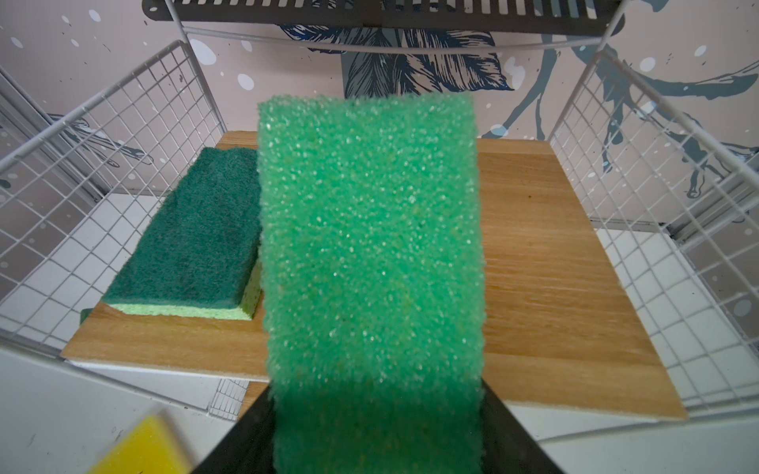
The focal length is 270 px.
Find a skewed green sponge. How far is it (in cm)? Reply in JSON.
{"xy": [372, 260], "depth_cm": 7.7}
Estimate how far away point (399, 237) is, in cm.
7.7
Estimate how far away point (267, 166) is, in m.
0.079
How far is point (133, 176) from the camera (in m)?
0.557
